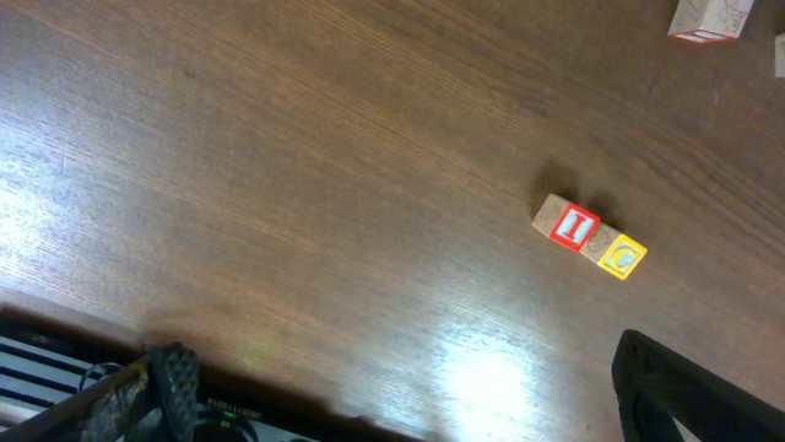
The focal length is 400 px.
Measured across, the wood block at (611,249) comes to 0.04 meters.
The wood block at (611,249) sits 0.30 meters from the camera.
